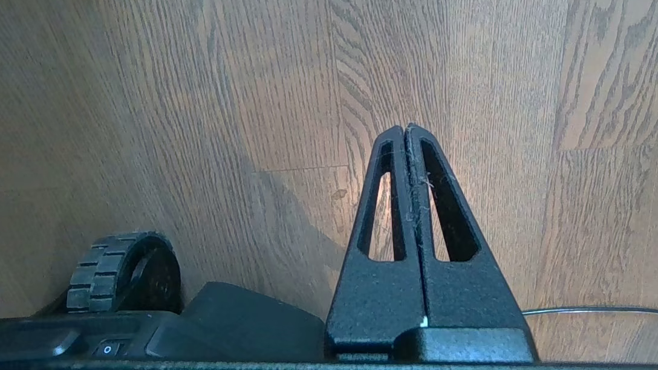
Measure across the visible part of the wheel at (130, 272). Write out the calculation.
True span ~ 12.2 cm
Edges: (74, 272), (179, 272)
Span in the image = 179 - 74 = 105 px
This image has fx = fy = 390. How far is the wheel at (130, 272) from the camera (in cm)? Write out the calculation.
Depth = focal length * true span / span in the image = 390 * 12.2 / 105 = 45.3 cm
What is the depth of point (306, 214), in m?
0.516
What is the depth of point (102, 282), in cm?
42.5
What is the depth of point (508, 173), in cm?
48.3
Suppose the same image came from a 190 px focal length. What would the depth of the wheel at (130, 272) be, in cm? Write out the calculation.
Depth = focal length * true span / span in the image = 190 * 12.2 / 105 = 22.1 cm
